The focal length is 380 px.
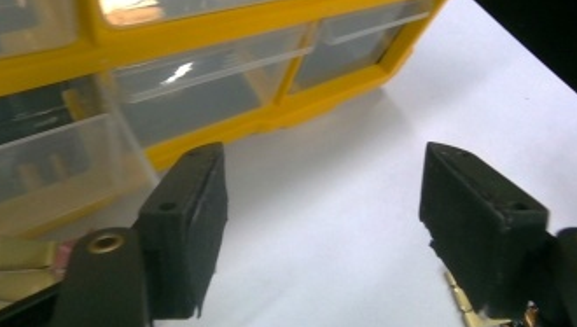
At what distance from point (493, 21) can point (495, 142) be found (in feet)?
0.747

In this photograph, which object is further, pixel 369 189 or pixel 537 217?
pixel 369 189

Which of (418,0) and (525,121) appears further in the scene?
(525,121)

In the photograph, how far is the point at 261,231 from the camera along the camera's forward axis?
0.253 m

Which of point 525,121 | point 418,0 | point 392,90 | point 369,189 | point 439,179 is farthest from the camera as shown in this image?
point 525,121

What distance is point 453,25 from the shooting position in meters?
0.471

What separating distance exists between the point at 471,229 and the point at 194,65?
0.470ft

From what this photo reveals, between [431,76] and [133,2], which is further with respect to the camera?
[431,76]

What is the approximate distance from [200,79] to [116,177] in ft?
0.228

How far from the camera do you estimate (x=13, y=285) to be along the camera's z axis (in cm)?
19.0

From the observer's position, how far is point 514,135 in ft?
1.291

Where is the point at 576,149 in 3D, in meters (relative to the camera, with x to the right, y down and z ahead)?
(0.316, -0.016, 0.414)

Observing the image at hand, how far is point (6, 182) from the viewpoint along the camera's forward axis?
0.152 m

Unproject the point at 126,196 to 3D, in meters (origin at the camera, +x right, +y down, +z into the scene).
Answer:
(-0.100, 0.020, 0.236)

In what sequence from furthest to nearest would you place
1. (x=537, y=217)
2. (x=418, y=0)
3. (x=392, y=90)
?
(x=392, y=90) > (x=418, y=0) > (x=537, y=217)

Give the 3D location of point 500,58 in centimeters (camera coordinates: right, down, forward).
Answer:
(26.4, -13.1, 46.5)

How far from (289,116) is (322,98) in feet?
0.117

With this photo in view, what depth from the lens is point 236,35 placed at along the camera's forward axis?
181mm

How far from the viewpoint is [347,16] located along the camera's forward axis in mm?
226

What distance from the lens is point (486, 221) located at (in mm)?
73

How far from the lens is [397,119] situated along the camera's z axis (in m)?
0.350

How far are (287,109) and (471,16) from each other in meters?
0.360

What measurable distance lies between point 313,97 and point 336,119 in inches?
1.50
